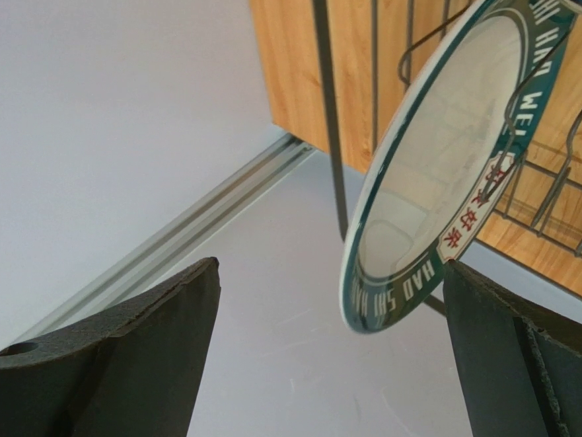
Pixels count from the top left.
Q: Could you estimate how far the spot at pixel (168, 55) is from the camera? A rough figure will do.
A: 41 cm.
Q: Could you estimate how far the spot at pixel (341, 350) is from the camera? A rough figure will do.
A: 43 cm.
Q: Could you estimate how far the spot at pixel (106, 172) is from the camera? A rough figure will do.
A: 43 cm.
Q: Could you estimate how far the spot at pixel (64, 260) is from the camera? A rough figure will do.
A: 45 cm.
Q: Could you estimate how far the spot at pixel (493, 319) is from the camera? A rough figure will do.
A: 10 cm.
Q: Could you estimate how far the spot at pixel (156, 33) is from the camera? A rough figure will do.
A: 39 cm.
